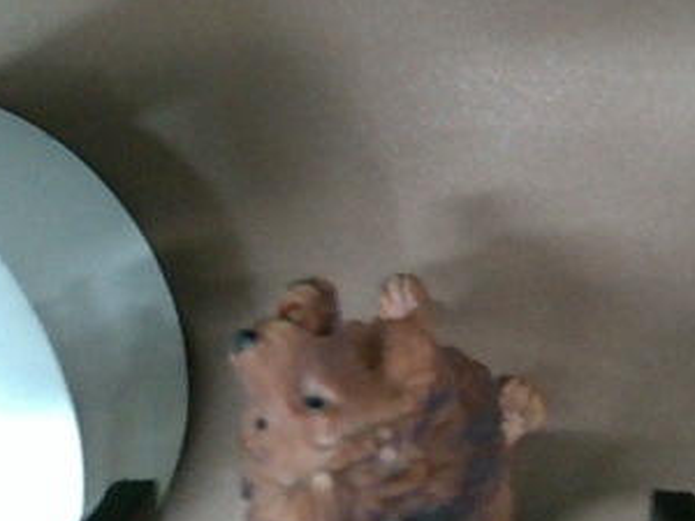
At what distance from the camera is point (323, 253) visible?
0.577ft

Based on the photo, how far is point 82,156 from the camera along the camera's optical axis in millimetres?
189

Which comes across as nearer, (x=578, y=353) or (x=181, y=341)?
(x=578, y=353)

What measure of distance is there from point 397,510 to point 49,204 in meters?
0.098

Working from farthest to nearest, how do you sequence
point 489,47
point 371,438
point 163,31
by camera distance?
point 163,31 → point 489,47 → point 371,438

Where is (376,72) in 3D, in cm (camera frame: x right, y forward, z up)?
(0.5, 16.2, 3.4)

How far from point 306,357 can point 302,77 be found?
0.077m

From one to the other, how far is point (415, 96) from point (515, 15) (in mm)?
23

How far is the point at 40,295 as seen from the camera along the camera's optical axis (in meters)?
0.161

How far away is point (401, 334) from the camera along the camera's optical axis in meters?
0.118

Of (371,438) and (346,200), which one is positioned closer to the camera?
(371,438)

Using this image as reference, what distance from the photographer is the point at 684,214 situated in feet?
0.490

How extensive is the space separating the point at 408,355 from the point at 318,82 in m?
0.070

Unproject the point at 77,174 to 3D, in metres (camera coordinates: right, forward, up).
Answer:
(-0.052, 0.183, 0.017)

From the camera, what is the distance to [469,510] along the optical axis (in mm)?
111

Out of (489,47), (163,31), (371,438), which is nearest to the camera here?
(371,438)

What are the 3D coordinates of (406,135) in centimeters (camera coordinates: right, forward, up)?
(1.1, 16.3, 2.3)

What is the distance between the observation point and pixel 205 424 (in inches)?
7.75

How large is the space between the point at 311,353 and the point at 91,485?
81 mm

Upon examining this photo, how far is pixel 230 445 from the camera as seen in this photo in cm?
19.6

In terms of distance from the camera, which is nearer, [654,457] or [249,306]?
[654,457]

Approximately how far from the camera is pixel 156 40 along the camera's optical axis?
0.176 m
